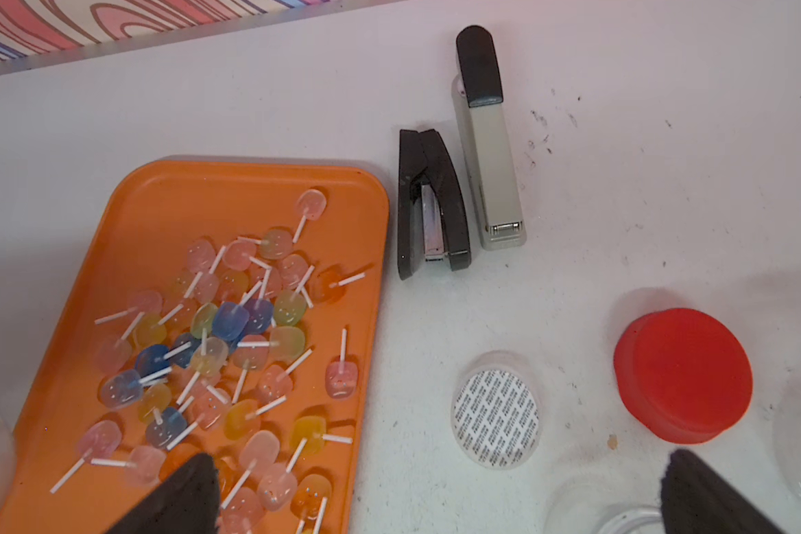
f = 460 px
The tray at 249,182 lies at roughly 36.8cm from the camera.
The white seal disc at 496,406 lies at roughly 28.8cm from the camera.
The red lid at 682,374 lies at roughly 26.1cm from the camera.
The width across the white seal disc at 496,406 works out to 5.3cm.
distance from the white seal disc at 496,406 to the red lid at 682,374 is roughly 10.9cm
